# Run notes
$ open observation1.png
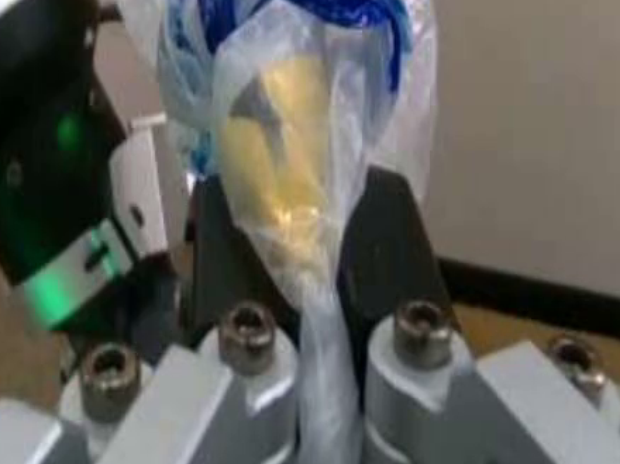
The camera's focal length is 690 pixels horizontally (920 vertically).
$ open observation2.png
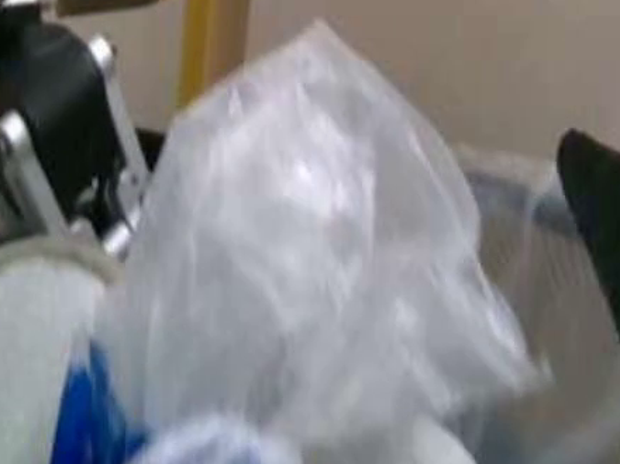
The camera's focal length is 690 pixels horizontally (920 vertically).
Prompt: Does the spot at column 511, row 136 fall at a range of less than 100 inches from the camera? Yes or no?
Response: yes

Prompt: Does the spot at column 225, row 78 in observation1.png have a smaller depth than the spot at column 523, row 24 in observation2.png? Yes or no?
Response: yes

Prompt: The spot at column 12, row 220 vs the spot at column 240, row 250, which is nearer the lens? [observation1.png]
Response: spot at column 240, row 250

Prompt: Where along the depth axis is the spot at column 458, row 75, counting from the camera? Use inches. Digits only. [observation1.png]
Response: 40.5

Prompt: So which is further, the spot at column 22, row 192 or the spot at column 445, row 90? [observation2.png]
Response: spot at column 445, row 90

